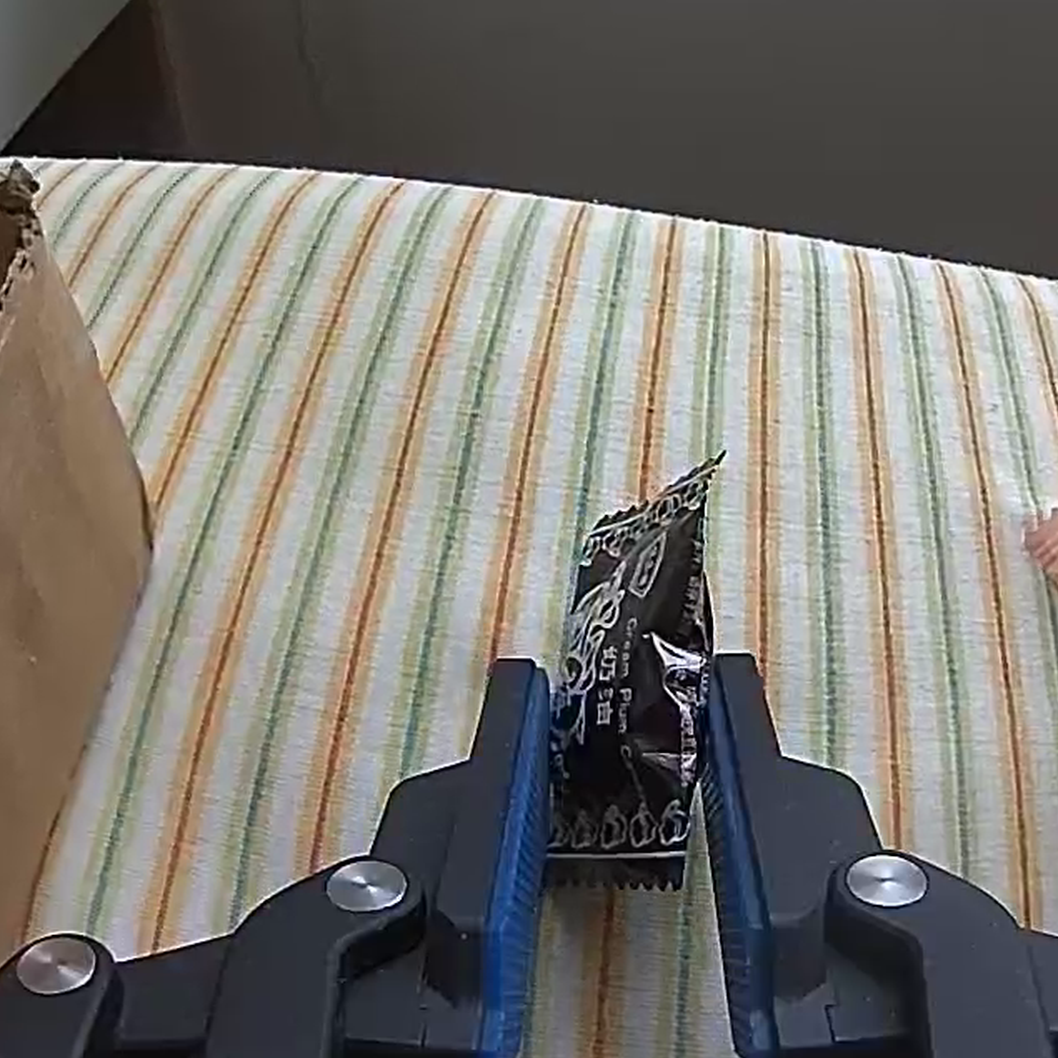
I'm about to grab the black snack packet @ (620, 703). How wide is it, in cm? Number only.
1.7
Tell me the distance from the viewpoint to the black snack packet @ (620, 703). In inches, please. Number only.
4.4
